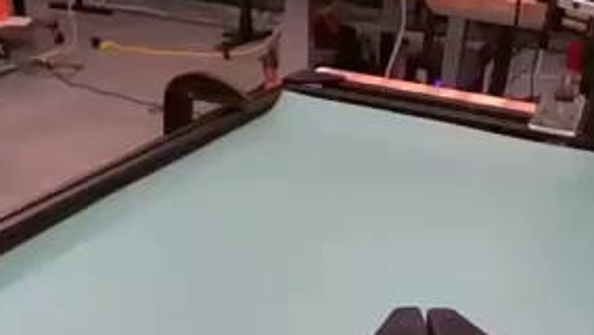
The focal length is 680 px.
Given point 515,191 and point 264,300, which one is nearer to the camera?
point 264,300

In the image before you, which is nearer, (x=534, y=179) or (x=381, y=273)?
(x=381, y=273)

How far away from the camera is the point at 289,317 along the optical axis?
0.394 meters

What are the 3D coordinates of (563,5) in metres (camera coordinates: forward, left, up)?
(0.552, -0.221, 0.134)

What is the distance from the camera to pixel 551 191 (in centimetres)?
61.9

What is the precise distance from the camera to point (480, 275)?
1.484 feet

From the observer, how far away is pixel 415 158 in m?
0.688

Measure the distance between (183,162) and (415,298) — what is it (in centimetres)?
30.0

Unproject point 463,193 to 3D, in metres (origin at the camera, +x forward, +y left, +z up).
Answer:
(0.603, -0.151, -0.024)

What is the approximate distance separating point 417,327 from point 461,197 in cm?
51.3

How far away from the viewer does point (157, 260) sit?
17.91 inches

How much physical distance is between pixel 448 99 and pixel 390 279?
0.453 m

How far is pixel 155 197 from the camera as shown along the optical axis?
558 millimetres

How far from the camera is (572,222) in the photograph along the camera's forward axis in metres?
0.550

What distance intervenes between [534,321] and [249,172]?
307 millimetres

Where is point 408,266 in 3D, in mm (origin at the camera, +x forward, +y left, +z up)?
(462, -78, -69)

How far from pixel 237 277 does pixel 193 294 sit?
1.29 inches

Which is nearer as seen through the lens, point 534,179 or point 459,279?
point 459,279

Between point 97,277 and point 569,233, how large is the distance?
0.357 m

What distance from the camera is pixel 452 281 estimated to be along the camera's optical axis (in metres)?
0.444

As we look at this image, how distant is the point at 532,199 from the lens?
0.594m
